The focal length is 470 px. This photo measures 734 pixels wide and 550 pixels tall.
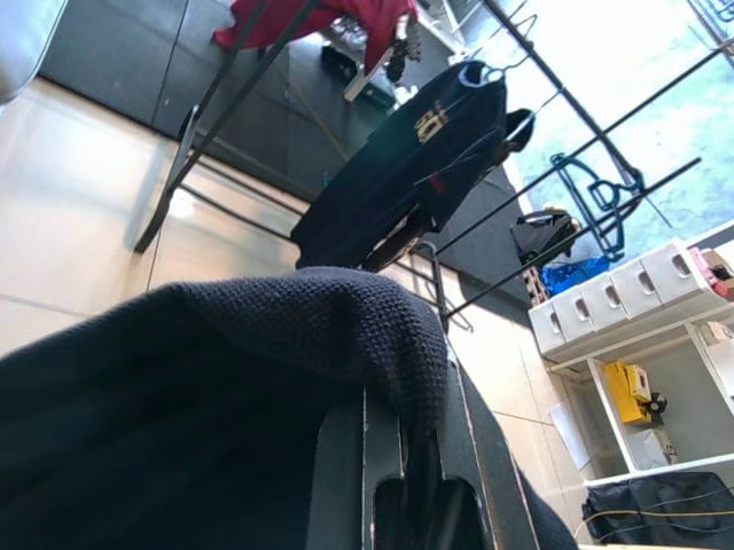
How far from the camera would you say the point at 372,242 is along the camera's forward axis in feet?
3.78

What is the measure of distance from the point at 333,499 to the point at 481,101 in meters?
1.02

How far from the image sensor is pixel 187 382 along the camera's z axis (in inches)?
3.75

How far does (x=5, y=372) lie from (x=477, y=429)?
8.9 cm

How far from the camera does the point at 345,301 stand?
0.08 m

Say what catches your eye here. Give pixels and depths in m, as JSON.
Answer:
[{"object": "cloth", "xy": [228, 368], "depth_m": 0.095}]

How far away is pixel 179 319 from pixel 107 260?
44.06 inches

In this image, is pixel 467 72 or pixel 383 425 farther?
pixel 467 72

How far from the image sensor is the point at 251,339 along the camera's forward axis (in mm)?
77

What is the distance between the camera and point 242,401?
0.10 m

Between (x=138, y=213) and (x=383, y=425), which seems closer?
(x=383, y=425)

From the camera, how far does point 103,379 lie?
94mm

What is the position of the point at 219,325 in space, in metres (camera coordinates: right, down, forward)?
(-0.025, 0.009, 0.078)

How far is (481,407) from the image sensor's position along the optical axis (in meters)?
0.08

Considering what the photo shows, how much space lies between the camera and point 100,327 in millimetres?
89

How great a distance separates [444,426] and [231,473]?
62 millimetres

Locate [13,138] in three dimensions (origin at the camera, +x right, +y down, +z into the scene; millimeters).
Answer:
(-799, -303, 1038)

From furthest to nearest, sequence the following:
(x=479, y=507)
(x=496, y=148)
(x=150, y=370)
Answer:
(x=496, y=148) → (x=150, y=370) → (x=479, y=507)
